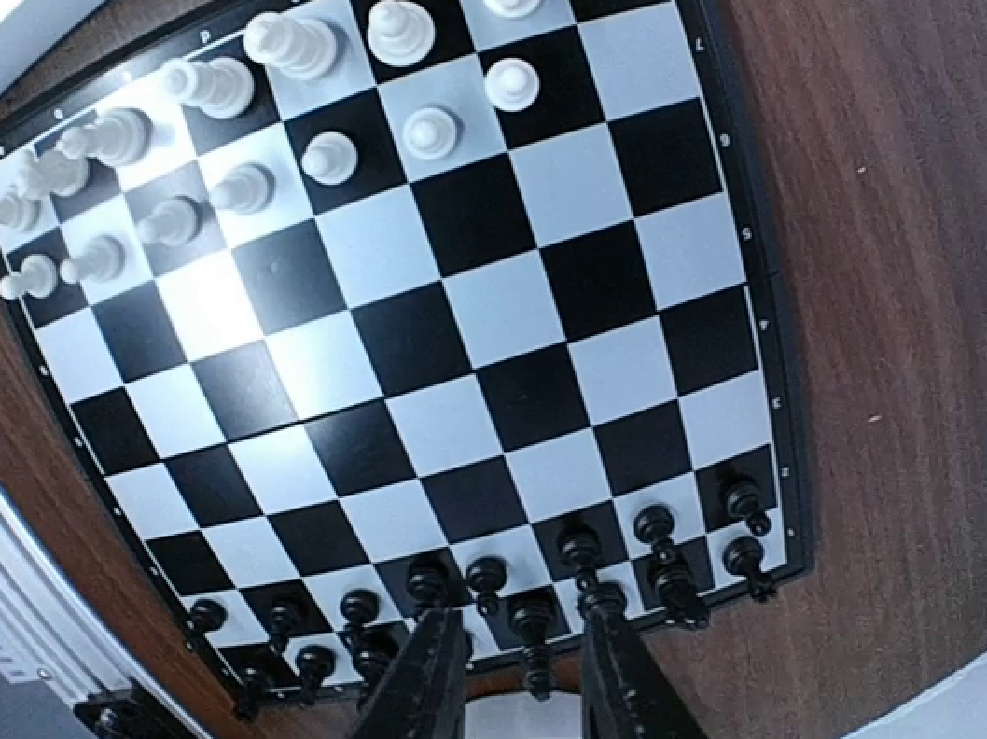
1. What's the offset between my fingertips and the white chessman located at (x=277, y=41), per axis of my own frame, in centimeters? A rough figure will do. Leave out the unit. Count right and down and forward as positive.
(-6, -9, 9)
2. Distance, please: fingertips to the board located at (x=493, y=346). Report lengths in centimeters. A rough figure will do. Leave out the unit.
12
